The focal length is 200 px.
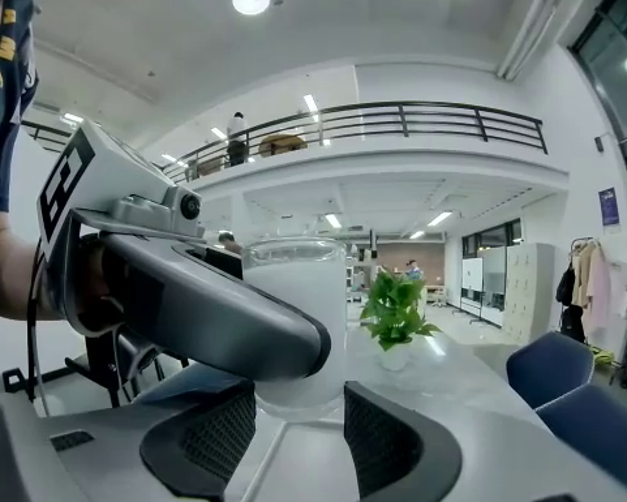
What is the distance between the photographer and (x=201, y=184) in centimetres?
325.2

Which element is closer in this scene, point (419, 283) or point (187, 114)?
point (419, 283)

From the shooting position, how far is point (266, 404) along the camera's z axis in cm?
7.5

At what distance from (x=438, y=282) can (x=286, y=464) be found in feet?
22.268

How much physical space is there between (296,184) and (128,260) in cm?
307.8

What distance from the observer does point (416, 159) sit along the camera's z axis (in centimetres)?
246.9

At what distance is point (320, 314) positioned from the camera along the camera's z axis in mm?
95

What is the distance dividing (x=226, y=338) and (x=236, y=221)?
3342mm

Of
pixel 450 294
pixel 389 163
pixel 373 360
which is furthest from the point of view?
pixel 450 294

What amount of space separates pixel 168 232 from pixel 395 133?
3.513 metres

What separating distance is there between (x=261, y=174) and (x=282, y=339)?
3.317m

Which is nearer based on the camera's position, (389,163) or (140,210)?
(140,210)

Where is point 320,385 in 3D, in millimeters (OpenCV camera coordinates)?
(4, 60, 75)

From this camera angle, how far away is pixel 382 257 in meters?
6.084

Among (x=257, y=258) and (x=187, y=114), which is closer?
(x=257, y=258)

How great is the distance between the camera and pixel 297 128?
3268 millimetres

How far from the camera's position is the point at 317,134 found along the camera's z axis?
3191mm

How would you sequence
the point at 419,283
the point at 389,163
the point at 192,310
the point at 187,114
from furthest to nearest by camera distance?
the point at 187,114 → the point at 389,163 → the point at 419,283 → the point at 192,310

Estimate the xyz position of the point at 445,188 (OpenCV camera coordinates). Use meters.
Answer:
(2.311, -1.162, 3.171)

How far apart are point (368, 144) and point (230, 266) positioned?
2962 millimetres

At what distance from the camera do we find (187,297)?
2.56 inches

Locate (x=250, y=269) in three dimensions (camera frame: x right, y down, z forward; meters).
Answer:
(-0.032, 0.009, 0.097)

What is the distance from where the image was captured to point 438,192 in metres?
3.435
